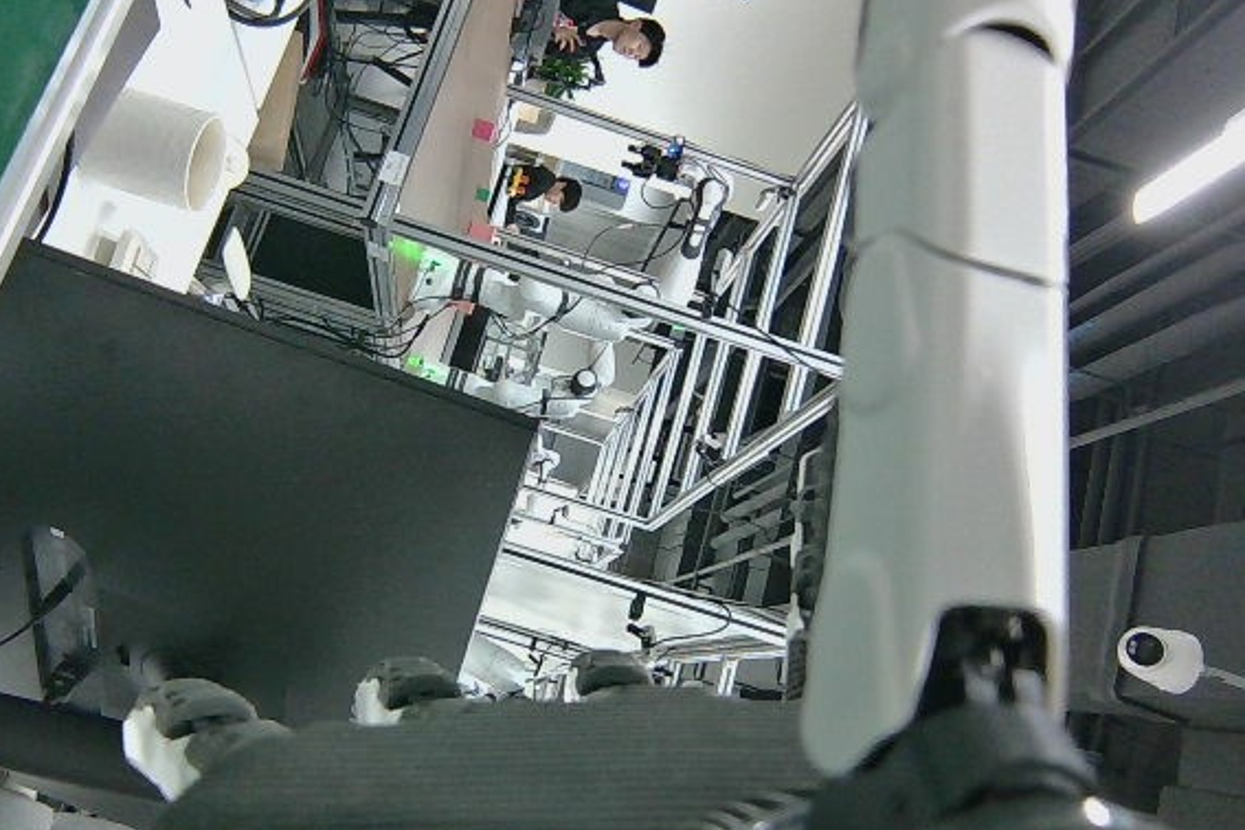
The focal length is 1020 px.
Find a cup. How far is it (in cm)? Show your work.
Position in the image: (159, 148)
Edges: (143, 197), (175, 101)
Size in pixels = sqrt((175 - 143)^2 + (197 - 101)^2) = 101 px
Physical size: about 8.2 cm
Depth = focal length * physical size / size in pixels = 1020 * 8.2 / 101 = 82.8 cm
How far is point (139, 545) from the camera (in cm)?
57.1
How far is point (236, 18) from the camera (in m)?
1.048
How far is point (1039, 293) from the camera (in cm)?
6.1
